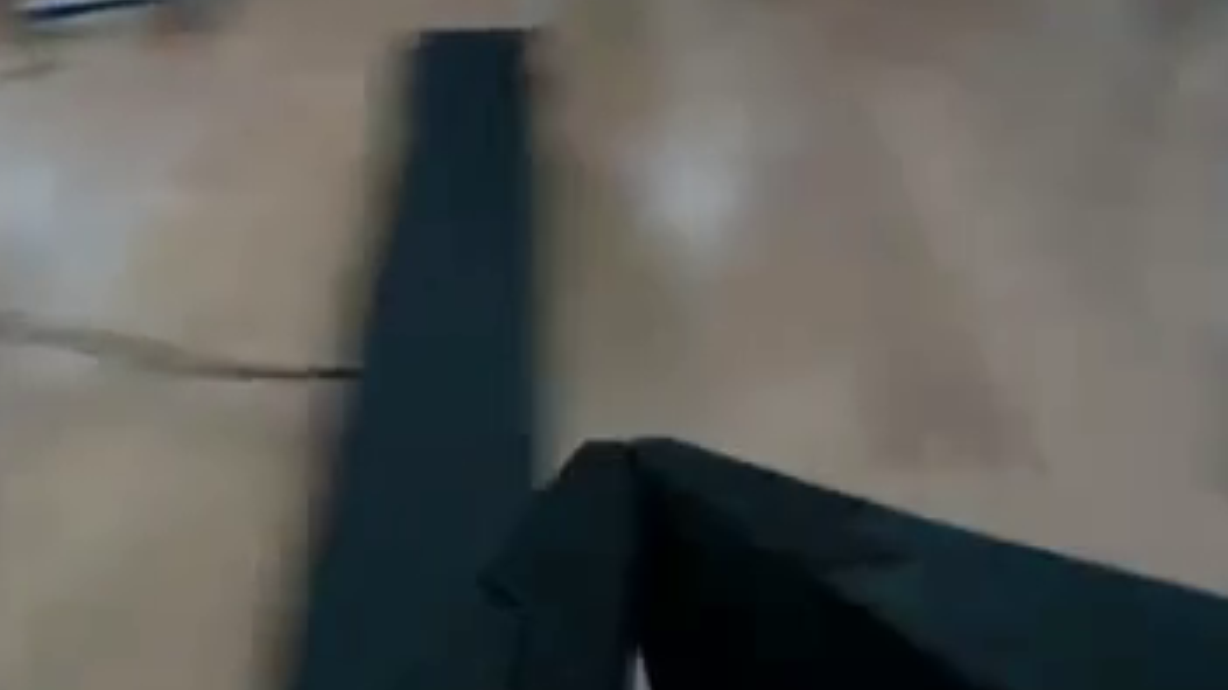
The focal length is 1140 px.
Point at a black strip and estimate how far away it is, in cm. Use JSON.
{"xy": [435, 443], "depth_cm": 29.9}
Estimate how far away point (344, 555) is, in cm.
26.8
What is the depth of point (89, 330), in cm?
35.3
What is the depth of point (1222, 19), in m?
0.582
